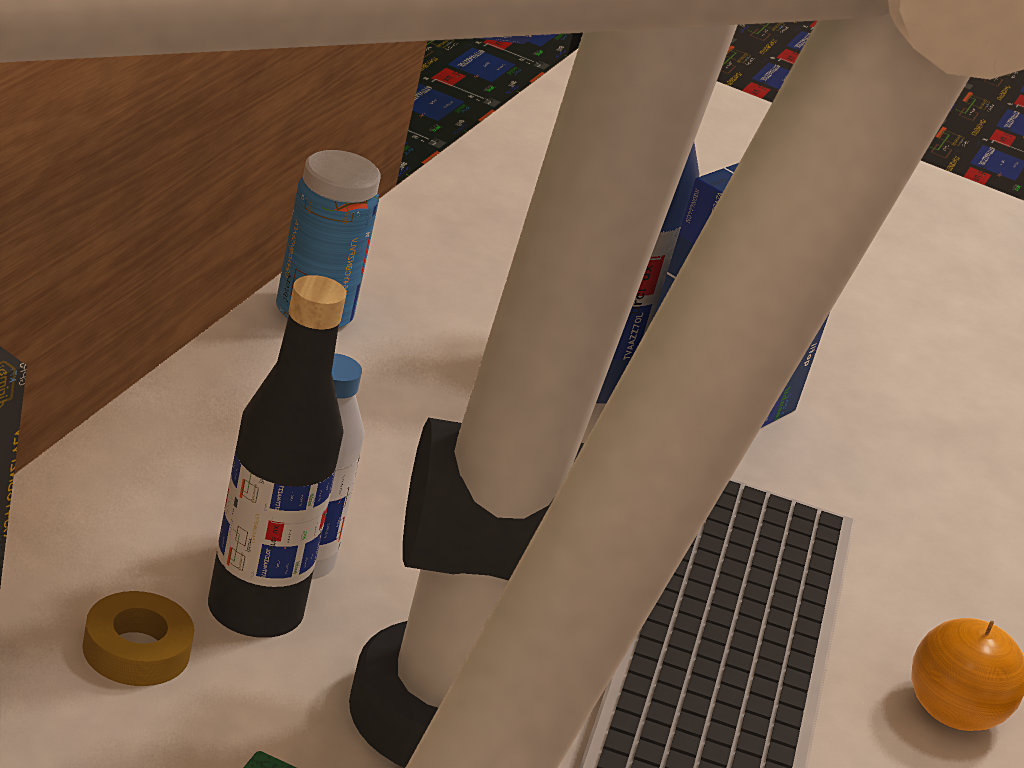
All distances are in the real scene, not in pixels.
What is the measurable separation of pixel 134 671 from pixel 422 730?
17.1 cm

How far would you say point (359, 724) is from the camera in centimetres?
124.3

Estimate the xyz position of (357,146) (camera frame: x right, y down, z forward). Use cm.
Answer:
(-16.1, -24.8, 224.1)

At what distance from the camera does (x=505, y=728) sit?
842 mm

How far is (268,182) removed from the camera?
6.764 feet

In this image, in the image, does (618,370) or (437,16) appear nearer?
(437,16)

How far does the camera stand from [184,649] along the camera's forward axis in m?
1.25

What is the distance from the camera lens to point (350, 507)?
1.43 m

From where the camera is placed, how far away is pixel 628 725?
128.2cm

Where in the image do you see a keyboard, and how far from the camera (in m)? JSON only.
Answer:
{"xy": [732, 643], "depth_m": 1.372}

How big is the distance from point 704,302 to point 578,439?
375 millimetres

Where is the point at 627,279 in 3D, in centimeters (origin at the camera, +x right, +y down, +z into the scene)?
(5.5, -5.0, 102.9)

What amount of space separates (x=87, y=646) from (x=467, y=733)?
1.498 ft

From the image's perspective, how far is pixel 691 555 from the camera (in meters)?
1.45

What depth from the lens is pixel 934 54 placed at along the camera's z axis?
2.261ft

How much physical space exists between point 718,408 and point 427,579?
462 millimetres

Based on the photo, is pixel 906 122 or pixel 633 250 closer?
pixel 906 122

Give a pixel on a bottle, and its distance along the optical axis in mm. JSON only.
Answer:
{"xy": [282, 474], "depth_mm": 1236}

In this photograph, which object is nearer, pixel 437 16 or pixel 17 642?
pixel 437 16
